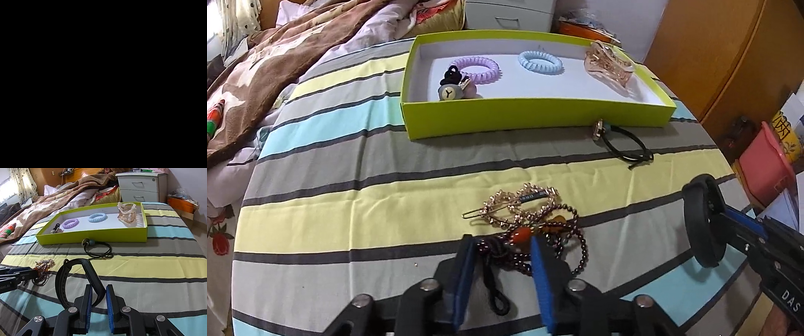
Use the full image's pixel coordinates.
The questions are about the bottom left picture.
From the look of it, point (164,303) is 11.8 centimetres from the camera.
From the look of it, point (43,288) is 17.3 centimetres from the camera.
From the look of it, point (191,284) is 12.4 centimetres from the camera.
From the look of it, point (163,199) is 91.0 centimetres from the camera.
From the look of it, point (123,217) is 25.5 centimetres from the camera.
From the look of it, point (69,253) is 23.0 centimetres from the camera.
The camera sees point (57,192) at a depth of 129.0 centimetres.
